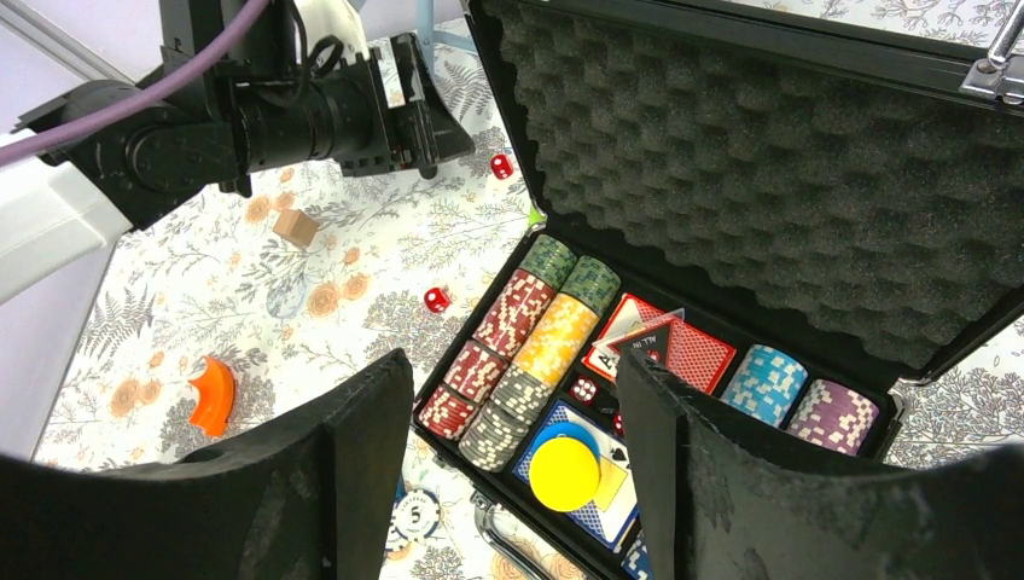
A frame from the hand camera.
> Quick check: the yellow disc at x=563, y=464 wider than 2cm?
Yes.
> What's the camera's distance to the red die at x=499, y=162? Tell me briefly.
Roughly 51.7cm.
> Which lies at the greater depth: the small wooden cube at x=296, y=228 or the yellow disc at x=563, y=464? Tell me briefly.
The small wooden cube is further.
